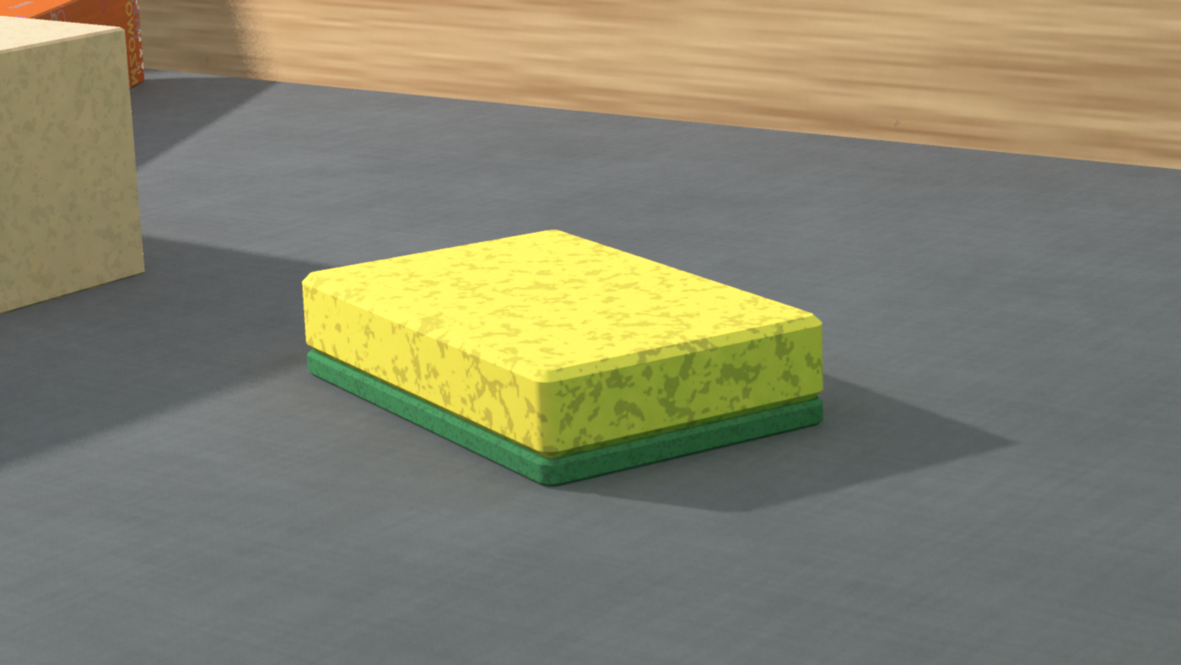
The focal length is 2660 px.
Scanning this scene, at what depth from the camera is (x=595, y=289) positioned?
2.013ft

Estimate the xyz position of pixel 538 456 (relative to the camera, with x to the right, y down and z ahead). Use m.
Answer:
(-0.011, 0.026, 0.556)

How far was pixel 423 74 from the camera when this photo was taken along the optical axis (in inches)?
41.17

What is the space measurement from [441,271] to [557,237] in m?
0.04

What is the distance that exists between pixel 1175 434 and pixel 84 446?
240 millimetres

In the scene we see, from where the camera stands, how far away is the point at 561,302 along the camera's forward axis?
1.978ft

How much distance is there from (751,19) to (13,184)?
12.92 inches

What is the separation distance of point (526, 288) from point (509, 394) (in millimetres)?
62

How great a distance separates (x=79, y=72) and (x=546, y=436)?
0.23 metres

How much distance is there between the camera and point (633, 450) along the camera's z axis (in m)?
0.56

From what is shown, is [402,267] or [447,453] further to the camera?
[402,267]

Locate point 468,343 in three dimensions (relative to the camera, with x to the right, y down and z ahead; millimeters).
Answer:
(-26, 2, 574)

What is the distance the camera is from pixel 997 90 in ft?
2.94

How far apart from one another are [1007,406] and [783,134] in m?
0.33

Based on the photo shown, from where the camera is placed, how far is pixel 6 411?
0.62 m

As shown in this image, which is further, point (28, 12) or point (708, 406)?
point (28, 12)

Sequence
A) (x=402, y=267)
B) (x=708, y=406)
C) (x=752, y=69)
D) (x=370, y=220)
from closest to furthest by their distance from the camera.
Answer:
(x=708, y=406), (x=402, y=267), (x=370, y=220), (x=752, y=69)

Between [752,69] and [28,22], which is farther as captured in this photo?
[752,69]

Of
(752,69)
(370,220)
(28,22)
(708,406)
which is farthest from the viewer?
(752,69)

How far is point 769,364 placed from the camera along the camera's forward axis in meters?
0.58

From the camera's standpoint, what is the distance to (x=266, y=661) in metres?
0.47

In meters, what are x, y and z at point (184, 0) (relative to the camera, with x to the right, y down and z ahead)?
(-0.170, -0.139, 1.114)

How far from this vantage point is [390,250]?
768 mm
